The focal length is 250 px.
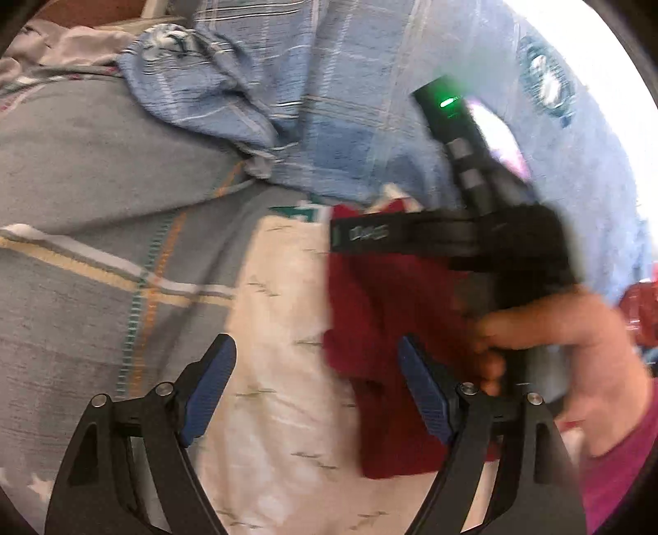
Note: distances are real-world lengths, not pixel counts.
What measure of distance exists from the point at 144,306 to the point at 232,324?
2.31 inches

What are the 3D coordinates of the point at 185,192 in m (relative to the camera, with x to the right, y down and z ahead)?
(-0.093, -0.054, 0.157)

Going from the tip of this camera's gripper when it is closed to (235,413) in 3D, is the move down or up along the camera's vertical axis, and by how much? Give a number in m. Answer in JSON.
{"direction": "down", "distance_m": 0.045}

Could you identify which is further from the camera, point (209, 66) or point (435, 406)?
point (209, 66)

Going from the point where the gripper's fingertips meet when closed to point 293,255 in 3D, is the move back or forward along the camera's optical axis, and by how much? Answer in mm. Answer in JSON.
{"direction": "forward", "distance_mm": 72}

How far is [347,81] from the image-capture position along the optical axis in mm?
227

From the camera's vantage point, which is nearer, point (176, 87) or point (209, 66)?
point (176, 87)

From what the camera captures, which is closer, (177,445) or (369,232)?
(177,445)

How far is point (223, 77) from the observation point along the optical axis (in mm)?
174

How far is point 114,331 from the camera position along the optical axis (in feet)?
0.320

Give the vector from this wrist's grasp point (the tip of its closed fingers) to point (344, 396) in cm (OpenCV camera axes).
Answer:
(1.6, 4.1, 0.6)

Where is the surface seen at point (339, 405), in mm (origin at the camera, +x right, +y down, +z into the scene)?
(13, 79, 132)

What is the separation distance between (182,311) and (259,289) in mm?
56

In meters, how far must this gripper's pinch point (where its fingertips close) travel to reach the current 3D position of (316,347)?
0.029

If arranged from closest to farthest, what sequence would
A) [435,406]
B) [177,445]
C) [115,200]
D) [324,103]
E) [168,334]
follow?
[177,445], [435,406], [115,200], [168,334], [324,103]

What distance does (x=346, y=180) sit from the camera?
0.297 m

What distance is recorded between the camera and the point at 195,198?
6.43 inches

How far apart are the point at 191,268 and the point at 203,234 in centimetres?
3.0

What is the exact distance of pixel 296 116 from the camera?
22.9 cm

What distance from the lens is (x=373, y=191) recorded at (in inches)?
11.81

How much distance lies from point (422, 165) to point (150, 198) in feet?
0.908

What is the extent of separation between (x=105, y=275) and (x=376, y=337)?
15.5cm

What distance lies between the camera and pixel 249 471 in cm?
9.7

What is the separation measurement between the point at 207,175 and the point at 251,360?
0.478 feet

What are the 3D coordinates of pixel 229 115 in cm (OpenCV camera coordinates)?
(-8.2, -14.4, 19.6)

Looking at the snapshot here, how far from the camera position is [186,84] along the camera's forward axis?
15.0 centimetres

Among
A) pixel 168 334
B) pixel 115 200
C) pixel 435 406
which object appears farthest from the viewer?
pixel 168 334
